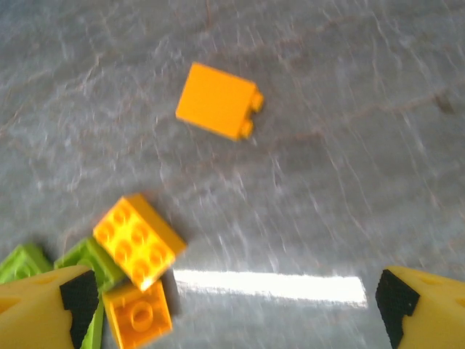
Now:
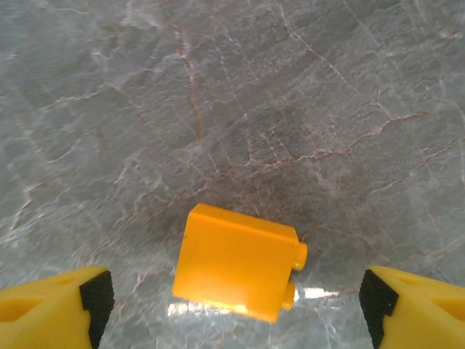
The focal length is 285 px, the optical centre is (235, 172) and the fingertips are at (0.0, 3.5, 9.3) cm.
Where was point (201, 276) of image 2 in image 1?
[194, 105]
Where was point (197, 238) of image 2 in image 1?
[195, 79]
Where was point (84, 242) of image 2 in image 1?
[127, 92]
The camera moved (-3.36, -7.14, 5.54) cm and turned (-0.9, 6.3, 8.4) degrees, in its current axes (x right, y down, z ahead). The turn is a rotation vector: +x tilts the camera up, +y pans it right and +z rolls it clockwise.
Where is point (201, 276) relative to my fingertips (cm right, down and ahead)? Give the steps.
Match in image 1: (194, 105)
Lens distortion: small
Corrected for the turn = (194, 105) rotated by (0.9, -6.3, -8.4) degrees = (151, 108)
Parallax in y = 108 - 276 = -168 px
Pixels from centre = 108 - 172 = -64 px
Depth = (focal length * move down - pixels from centre * move ahead) / parallax = (285 * (-7.14) - (-64) * 5.54) / (-168) = (-2034.9 - (-354.56)) / (-168) = -1680.34 / (-168) = 10.0 cm
Right of the camera = (x - centre x) * depth / focal length = (201 - 235) * 10.0 / 285 = -1.2 cm
Down from the camera = (y - centre y) * depth / focal length = (276 - 172) * 10.0 / 285 = 3.6 cm
From the fingertips = (right, down, depth) - fingertips = (-1.2, 3.6, 10.0) - (0.0, 3.5, 9.3) = (-1.2, 0.1, 0.7) cm
Between the fingers? maybe
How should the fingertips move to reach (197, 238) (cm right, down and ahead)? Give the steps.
Match in image 1: (195, 79)
Lens distortion: small
Corrected for the turn = (195, 79) rotated by (0.9, -6.3, -8.4) degrees = (148, 81)
Parallax in y = 81 - 238 = -157 px
Pixels from centre = 81 - 172 = -91 px
Depth = (focal length * move down - pixels from centre * move ahead) / parallax = (285 * (-7.14) - (-91) * 5.54) / (-157) = (-2034.9 - (-504.14)) / (-157) = -1530.76 / (-157) = 9.8 cm
Right of the camera = (x - centre x) * depth / focal length = (197 - 235) * 9.8 / 285 = -1.3 cm
Down from the camera = (y - centre y) * depth / focal length = (238 - 172) * 9.8 / 285 = 2.3 cm
From the fingertips = (right, down, depth) - fingertips = (-1.3, 2.3, 9.8) - (0.0, 3.5, 9.3) = (-1.3, -1.2, 0.5) cm
Between the fingers? maybe
